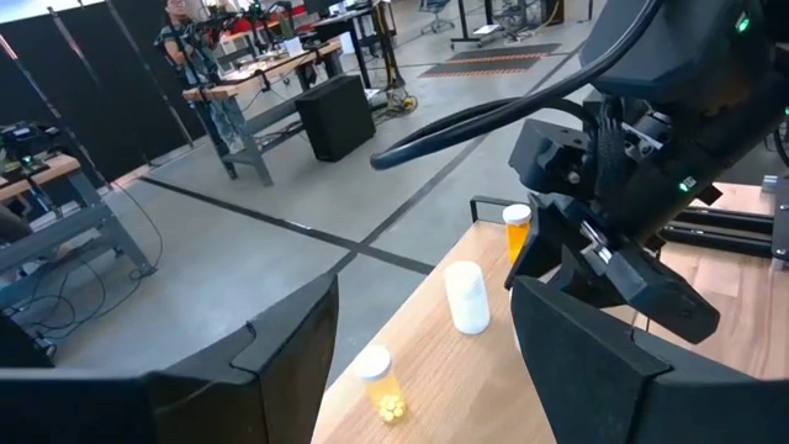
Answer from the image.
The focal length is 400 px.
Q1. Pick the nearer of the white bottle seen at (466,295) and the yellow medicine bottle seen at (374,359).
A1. The yellow medicine bottle is closer to the camera.

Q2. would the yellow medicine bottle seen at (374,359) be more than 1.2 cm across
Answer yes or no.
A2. yes

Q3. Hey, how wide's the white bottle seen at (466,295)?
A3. 3.2 cm, roughly.

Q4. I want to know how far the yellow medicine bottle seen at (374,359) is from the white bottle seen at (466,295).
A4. Around 10.0 cm, point to point.

